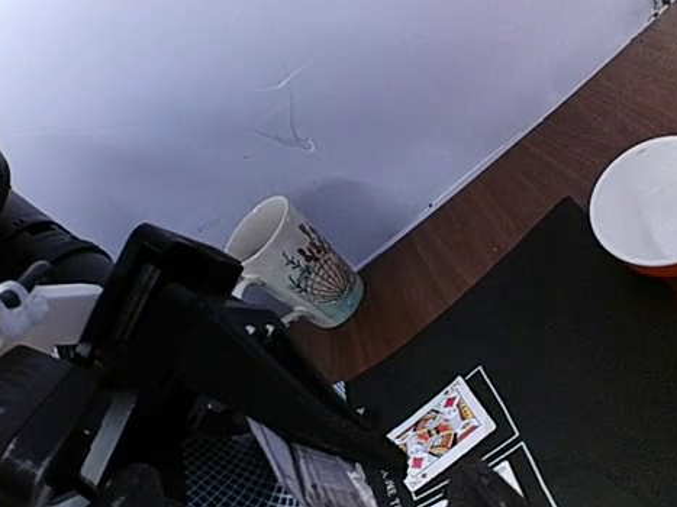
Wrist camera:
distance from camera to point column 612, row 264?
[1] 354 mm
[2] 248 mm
1
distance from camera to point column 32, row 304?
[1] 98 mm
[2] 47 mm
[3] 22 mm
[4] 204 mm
1
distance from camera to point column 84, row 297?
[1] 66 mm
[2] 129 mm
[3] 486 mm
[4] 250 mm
2
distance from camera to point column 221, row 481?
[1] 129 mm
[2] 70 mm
1
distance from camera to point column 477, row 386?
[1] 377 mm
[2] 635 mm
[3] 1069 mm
1
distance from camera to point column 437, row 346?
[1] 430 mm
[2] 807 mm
1
